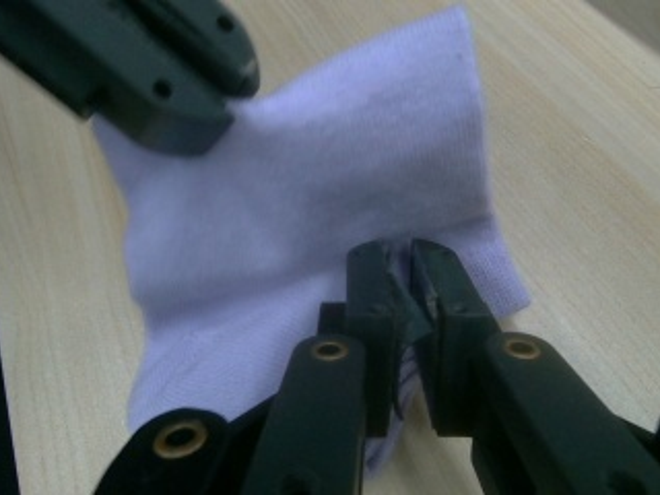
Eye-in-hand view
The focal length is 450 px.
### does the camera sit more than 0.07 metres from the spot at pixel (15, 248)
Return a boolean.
true

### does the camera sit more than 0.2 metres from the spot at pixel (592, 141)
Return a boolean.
false

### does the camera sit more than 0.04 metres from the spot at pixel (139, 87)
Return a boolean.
true

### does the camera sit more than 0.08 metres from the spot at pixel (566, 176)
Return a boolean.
true

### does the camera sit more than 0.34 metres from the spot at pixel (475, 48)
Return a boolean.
false

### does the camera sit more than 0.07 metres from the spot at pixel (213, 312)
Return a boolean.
true

